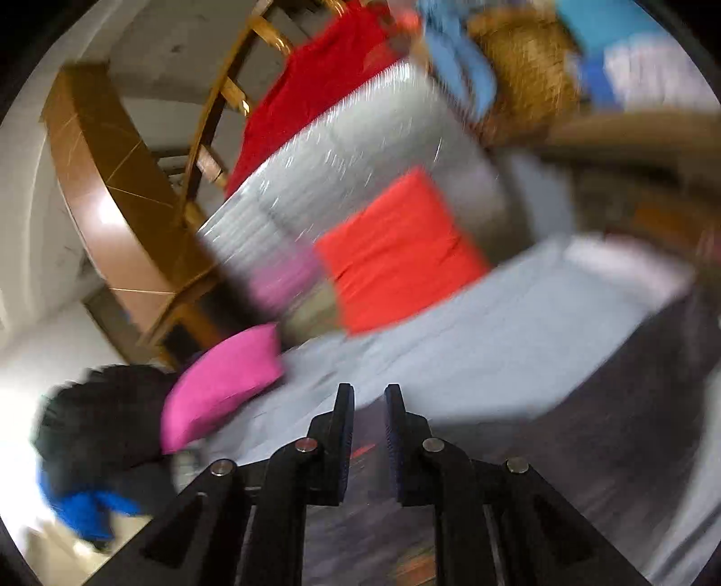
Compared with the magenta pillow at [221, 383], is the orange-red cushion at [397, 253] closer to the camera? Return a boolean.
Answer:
False
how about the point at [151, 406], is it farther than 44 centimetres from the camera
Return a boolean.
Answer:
True
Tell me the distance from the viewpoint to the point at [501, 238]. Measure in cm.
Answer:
80.3 centimetres
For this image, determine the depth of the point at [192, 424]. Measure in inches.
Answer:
22.0 inches
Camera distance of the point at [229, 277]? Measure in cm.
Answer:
101.1 centimetres
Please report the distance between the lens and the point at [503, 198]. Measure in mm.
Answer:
757 millimetres
